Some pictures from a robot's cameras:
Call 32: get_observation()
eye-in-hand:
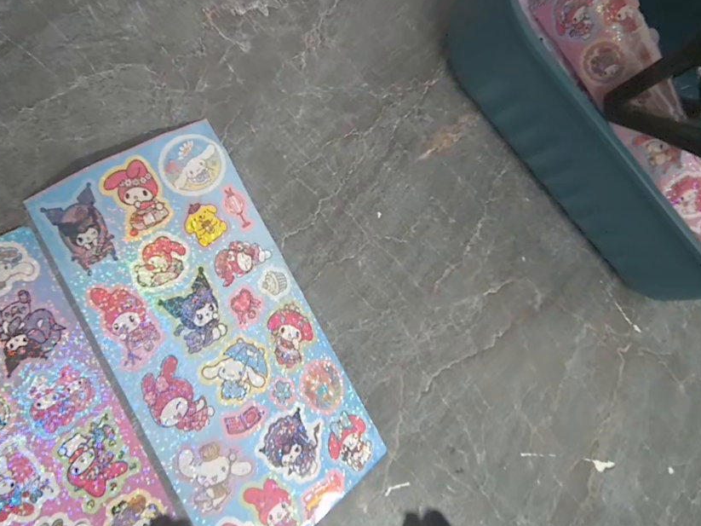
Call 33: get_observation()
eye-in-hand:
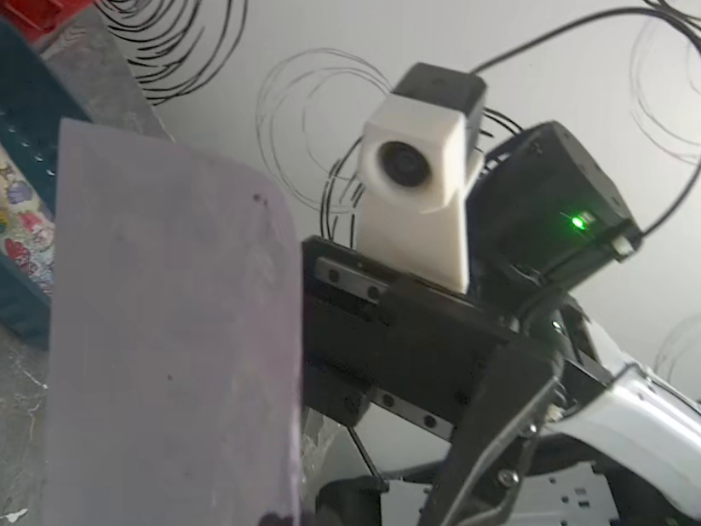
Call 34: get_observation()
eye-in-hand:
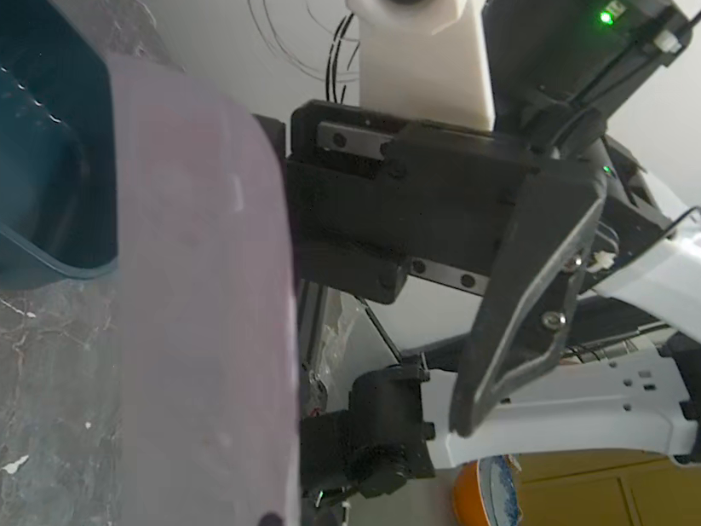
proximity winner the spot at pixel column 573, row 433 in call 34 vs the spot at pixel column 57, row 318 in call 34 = spot at pixel column 57, row 318 in call 34
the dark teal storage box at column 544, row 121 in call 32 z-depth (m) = 0.317
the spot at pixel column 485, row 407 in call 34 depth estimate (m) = 0.160
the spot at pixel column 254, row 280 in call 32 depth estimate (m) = 0.258
